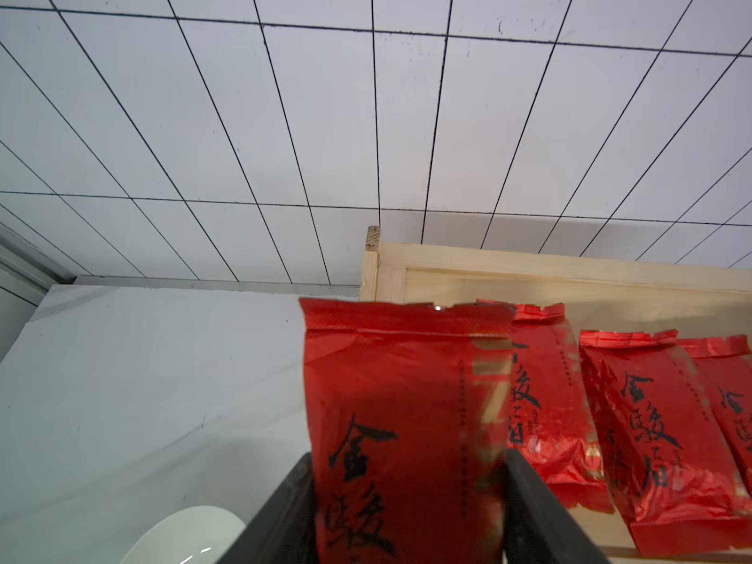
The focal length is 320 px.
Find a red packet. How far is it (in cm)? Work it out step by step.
Position in the image: (406, 369)
Endpoints: (309, 431), (506, 436)
Size in the image = √((506 - 309)² + (436 - 431)²) = 197 px
Real size ≈ 4.2 cm
Distance from the camera = focal length · real size / size in the image = 320 · 4.2 / 197 = 6.8 cm
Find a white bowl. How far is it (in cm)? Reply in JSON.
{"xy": [193, 537], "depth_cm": 28.3}
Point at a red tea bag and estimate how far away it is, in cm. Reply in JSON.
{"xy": [550, 421], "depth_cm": 14.5}
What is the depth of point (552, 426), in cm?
14.5
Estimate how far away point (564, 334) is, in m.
0.171
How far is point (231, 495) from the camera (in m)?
0.324
